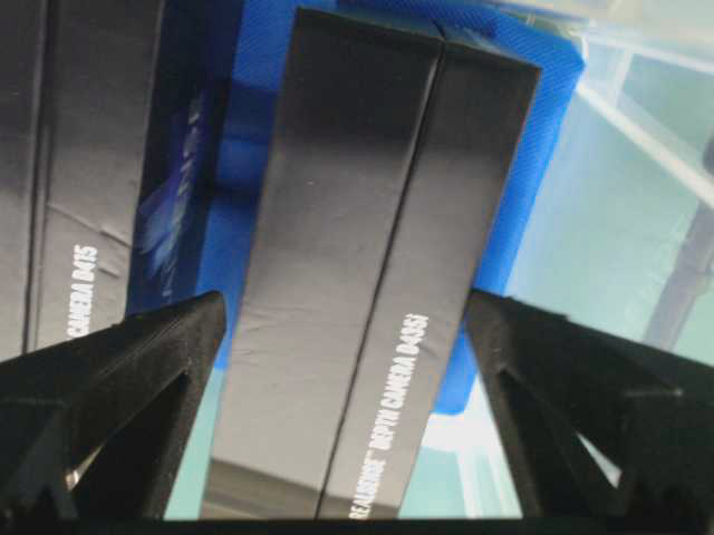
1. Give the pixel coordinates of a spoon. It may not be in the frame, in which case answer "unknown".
unknown
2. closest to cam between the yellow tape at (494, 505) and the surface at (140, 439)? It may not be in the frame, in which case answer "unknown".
unknown
3. Camera distance of the surface at (571, 192), in cm? A rough figure will do.
around 21 centimeters
4. Seen from the camera, which is farther off, the surface at (79, 490) or the surface at (490, 299)?
the surface at (490, 299)
5. Where in the image do you see any box, and how far from the camera (in cm)? It may not be in the frame, in which case answer "unknown".
(368, 168), 16 centimeters
